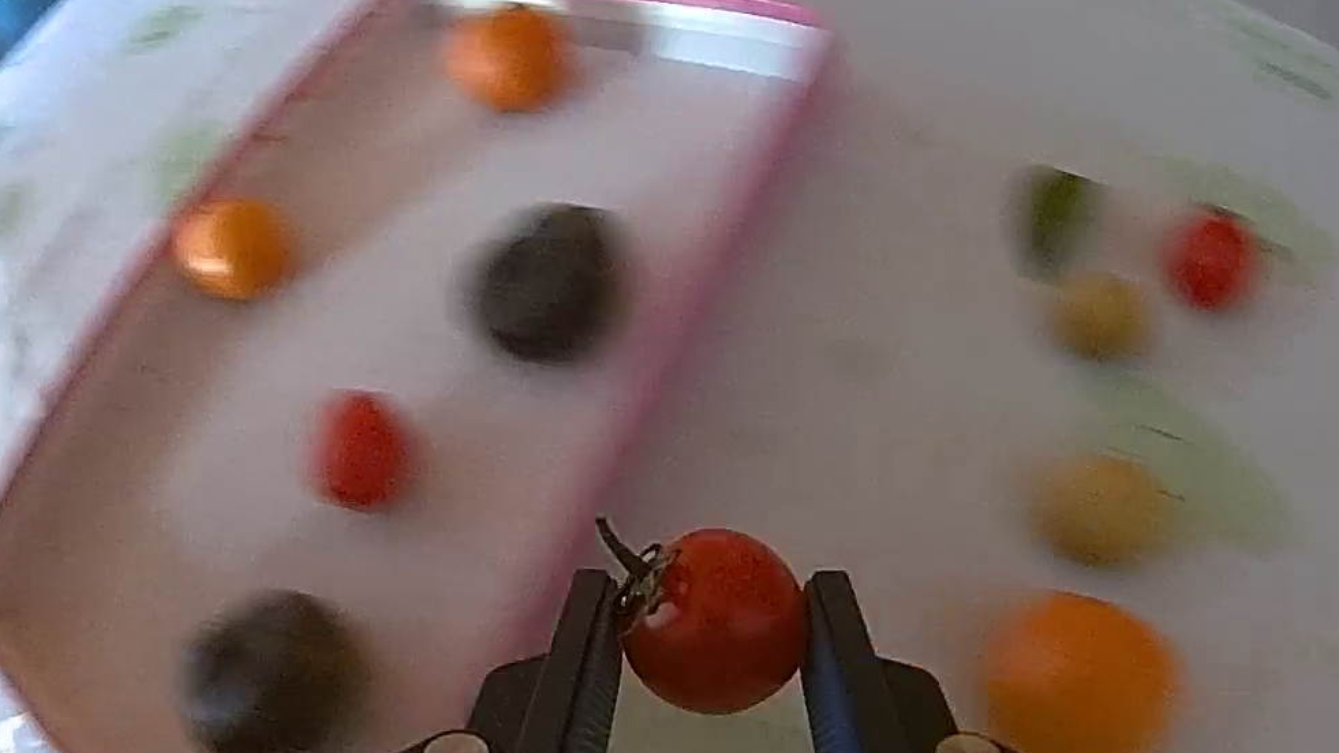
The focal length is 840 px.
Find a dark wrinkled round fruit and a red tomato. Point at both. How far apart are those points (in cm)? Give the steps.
Dark wrinkled round fruit: pixel (548, 289), depth ≈ 21.3 cm
Red tomato: pixel (714, 628), depth ≈ 10.9 cm
Gap in the image plane ≈ 6.9 cm
Depth gap = 21.3 - 10.9 = 10.4 cm
Distance = √(gap in the image plane² + depth gap²) = √(6.9² + 10.4²) = 12.5 cm
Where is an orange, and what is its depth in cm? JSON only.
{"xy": [1078, 684], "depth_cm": 14.4}
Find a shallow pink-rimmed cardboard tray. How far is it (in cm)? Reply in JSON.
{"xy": [161, 499], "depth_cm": 22.7}
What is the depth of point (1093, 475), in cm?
18.2
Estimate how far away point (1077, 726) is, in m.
0.143
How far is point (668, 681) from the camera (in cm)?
11.1
